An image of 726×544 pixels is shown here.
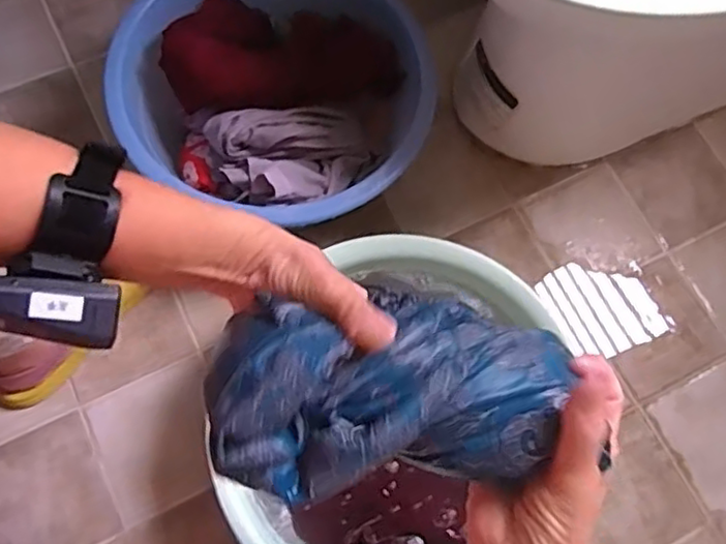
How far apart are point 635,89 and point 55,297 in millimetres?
724

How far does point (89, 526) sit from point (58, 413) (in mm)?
138

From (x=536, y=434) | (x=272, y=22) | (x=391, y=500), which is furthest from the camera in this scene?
(x=272, y=22)

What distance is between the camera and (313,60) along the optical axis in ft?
2.542

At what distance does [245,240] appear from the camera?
0.367 m

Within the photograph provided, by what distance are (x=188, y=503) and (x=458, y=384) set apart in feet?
1.788

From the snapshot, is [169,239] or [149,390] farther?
[149,390]

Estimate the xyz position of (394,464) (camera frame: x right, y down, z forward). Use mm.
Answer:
(33, 200, 690)

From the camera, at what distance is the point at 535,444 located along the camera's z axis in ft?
1.069

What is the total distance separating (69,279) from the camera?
34.3cm

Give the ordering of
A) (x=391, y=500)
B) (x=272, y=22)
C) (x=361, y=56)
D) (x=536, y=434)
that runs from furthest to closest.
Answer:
(x=272, y=22) → (x=361, y=56) → (x=391, y=500) → (x=536, y=434)

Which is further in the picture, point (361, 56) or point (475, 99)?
point (475, 99)

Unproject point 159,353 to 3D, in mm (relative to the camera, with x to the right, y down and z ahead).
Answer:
(-247, 99, 810)

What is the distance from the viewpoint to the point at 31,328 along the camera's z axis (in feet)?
1.107

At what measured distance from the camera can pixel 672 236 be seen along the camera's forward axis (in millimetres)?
895

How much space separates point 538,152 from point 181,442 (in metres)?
0.588

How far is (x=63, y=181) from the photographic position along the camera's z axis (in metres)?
0.334

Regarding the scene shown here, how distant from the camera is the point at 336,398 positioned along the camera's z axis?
0.300 metres

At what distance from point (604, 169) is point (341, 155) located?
1.270ft

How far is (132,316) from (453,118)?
1.638 feet

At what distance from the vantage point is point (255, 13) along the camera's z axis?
84.9cm

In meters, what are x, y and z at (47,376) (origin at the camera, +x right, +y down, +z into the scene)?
(-0.366, 0.122, 0.772)

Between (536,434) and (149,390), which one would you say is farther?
(149,390)
